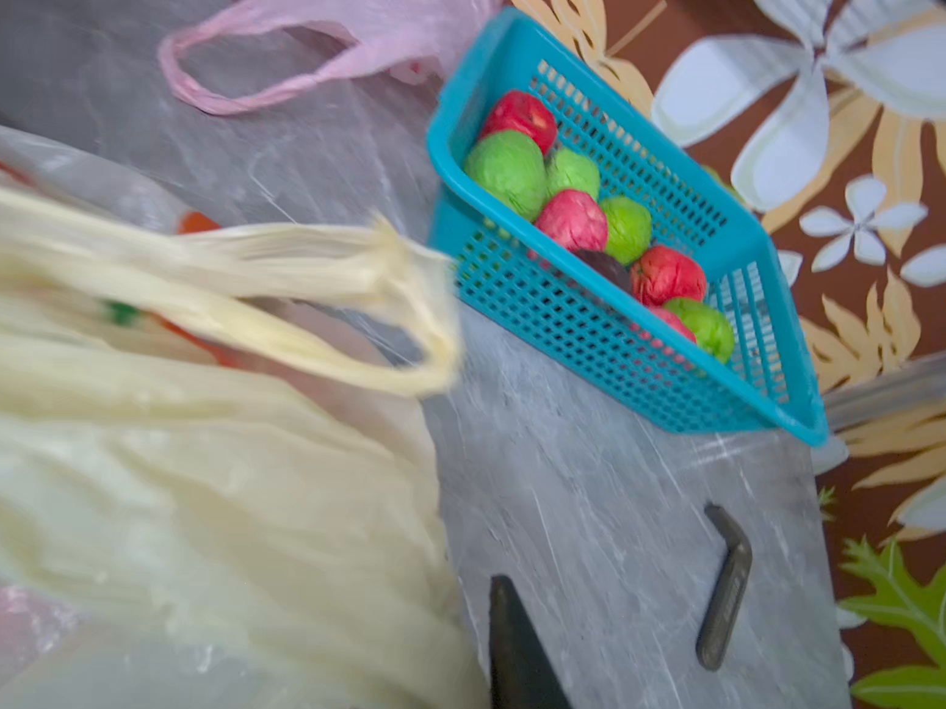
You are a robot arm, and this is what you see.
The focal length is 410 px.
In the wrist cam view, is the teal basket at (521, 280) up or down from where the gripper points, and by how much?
Should be 1.0 cm up.

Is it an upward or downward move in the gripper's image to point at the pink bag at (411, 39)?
I'd say up.

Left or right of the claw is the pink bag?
The answer is left.

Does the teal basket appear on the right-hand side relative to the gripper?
yes

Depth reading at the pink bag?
It's roughly 29.6 cm from the lens.

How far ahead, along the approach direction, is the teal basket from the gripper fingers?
21.5 cm.

